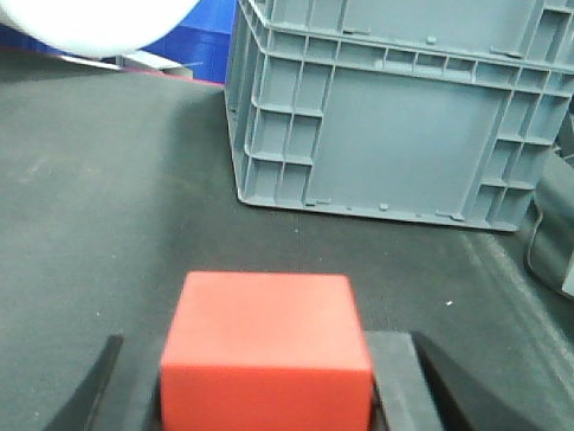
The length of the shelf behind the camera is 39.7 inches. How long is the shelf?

The shelf is 39.7 inches long.

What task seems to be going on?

A gripper seems to be picking up or placing a block on a dark surface.

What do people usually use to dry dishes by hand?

A tea towel

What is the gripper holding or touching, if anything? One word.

Block

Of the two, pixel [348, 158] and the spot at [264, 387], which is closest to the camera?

the spot at [264, 387]

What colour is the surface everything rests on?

Dark grey-green

